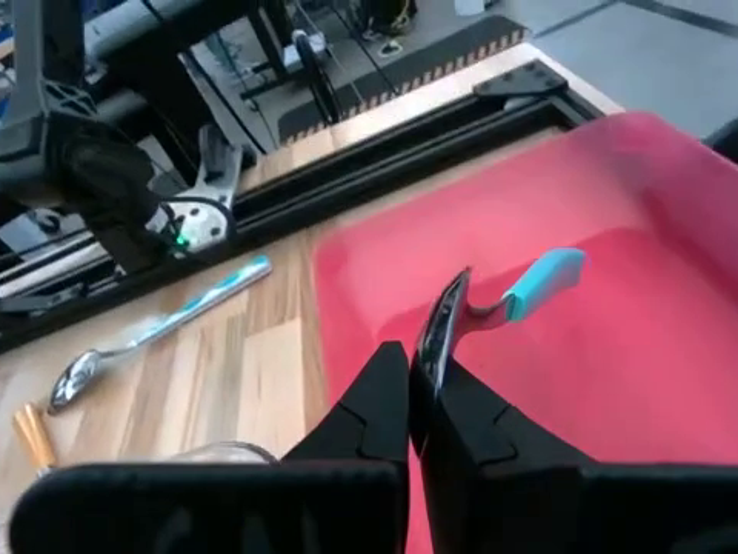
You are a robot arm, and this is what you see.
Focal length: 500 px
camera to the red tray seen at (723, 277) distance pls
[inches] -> 9.4 inches
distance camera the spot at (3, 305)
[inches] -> 17.5 inches
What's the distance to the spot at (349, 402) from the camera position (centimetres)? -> 7.6 centimetres
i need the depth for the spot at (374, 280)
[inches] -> 11.6 inches
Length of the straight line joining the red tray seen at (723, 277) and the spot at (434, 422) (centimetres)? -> 22.4 centimetres
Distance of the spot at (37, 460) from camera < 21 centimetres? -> nope
